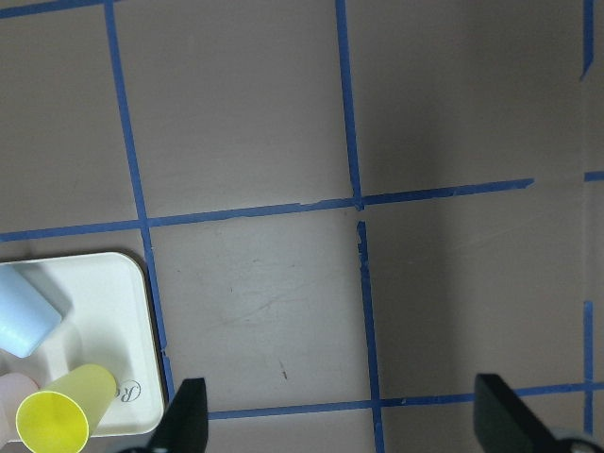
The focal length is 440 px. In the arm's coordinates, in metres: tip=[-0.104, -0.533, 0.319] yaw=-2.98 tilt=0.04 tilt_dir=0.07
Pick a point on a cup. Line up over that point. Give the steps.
Cup: at (58, 417)
Where the gripper would land: (331, 247)
Gap right in the image ≈ -0.286 m
Gap up in the image ≈ -0.162 m
Image right, in the arm's axes = (cos(yaw), sin(yaw)) = (cos(-2.98), sin(-2.98)) = (-0.987, -0.161)
Image up, in the arm's axes = (-sin(yaw), cos(yaw)) = (0.161, -0.987)
Move = gap right × image right + gap up × image up = -0.286 × (-0.987, -0.161) + (-0.162) × (0.161, -0.987) = (0.256, 0.206) m
Goal = tip + move = (-0.104, -0.533) + (0.256, 0.206) = (0.152, -0.327) m
Distance to move = √(0.256² + 0.206²) = 0.329 m
Lined up before the move (within 0.02 m)? 0.329 ≥ 0.02, so no
